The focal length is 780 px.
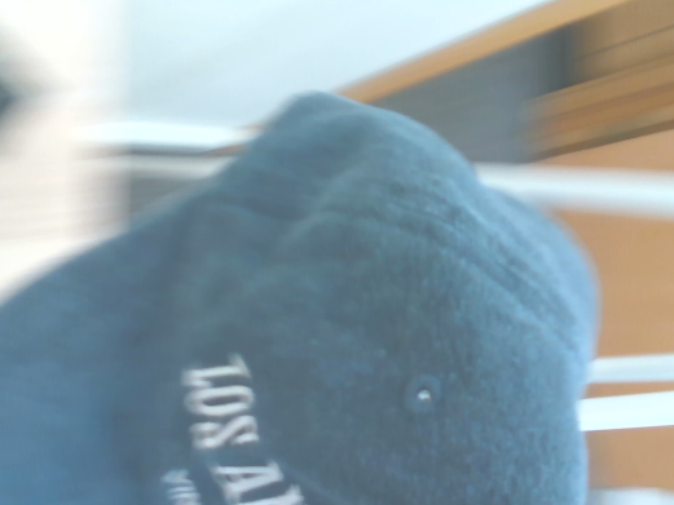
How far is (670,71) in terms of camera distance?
1724 millimetres

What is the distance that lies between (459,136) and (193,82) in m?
0.87

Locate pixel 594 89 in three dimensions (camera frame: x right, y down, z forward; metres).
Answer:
(0.611, -0.387, 1.874)

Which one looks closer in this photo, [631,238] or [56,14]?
[56,14]

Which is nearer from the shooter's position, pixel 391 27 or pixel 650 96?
pixel 391 27

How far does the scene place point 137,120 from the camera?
47.49 inches

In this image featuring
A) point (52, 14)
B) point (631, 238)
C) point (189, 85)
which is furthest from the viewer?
point (631, 238)

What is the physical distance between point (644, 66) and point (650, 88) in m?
0.06

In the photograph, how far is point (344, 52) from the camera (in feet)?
3.16

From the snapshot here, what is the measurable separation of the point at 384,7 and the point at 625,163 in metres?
1.10

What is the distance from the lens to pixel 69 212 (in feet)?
1.78

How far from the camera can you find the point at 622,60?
1824mm

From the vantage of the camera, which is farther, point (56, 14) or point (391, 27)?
point (391, 27)

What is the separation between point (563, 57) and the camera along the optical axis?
6.427 feet

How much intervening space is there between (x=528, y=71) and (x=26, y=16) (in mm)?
1551

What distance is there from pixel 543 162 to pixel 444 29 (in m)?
1.08

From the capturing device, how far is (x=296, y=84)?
3.585ft

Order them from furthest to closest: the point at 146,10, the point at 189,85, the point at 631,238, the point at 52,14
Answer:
the point at 631,238 > the point at 189,85 > the point at 146,10 > the point at 52,14

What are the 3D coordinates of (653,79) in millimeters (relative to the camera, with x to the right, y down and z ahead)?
(703, -385, 1754)

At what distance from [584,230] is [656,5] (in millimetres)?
550

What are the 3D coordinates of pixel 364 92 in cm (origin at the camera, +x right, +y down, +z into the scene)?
(3.9, -22.8, 111.7)

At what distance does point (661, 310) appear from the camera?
151.8 cm

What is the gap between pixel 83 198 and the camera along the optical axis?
1.802ft
